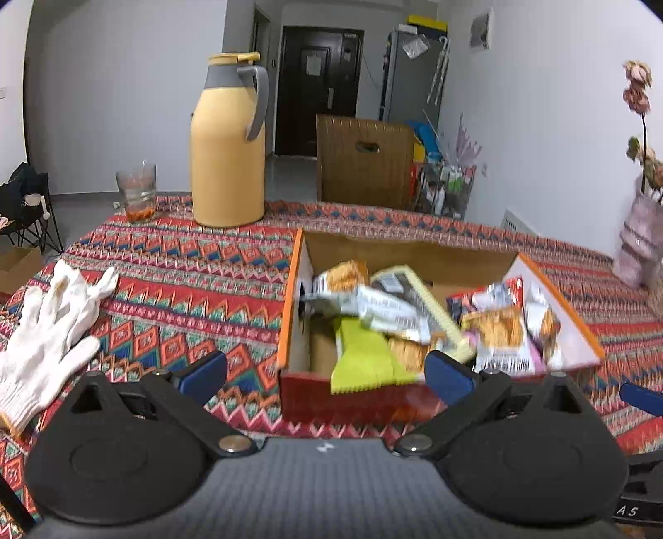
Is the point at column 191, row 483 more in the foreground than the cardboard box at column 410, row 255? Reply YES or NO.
YES
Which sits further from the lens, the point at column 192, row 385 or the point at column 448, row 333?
The point at column 448, row 333
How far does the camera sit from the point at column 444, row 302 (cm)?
39.7 cm
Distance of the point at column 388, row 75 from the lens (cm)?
243.8 cm
